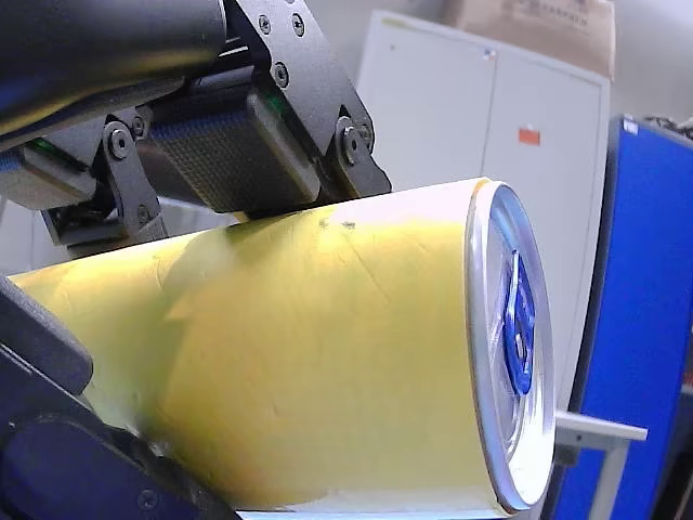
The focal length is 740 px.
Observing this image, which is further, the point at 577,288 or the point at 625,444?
the point at 577,288

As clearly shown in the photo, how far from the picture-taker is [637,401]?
7.070 feet

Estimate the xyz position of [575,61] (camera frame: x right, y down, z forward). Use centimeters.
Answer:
(97.3, -83.4, 234.6)

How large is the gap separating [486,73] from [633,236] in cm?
74.8

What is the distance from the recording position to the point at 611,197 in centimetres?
225.2

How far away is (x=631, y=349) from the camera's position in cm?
217.3

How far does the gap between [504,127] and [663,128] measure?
66.6 cm

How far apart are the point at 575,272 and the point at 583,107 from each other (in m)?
0.59

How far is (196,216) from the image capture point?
2.35 metres

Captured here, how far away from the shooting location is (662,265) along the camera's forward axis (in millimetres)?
2211

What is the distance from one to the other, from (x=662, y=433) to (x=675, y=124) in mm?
1242

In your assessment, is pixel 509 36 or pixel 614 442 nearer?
pixel 614 442

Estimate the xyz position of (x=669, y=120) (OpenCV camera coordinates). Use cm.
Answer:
(147.3, -69.3, 251.4)

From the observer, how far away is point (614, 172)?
2.26m

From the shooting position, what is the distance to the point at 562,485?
212.4 centimetres

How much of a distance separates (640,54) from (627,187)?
0.93 m

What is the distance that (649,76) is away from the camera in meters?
2.71

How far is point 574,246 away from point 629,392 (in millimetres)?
522

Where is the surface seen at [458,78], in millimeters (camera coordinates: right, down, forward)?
(508, -714, 2316)

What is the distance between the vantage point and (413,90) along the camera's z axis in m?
2.31
